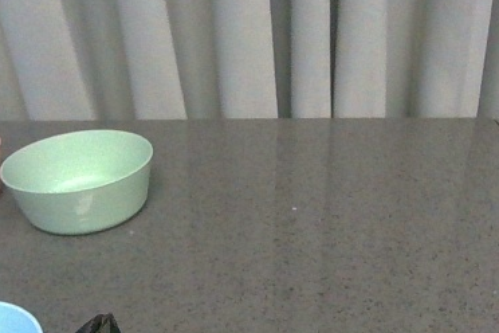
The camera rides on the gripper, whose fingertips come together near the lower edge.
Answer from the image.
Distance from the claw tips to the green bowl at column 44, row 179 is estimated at 424 millimeters.
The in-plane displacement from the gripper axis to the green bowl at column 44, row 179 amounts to 212 millimeters left and 144 millimeters down.
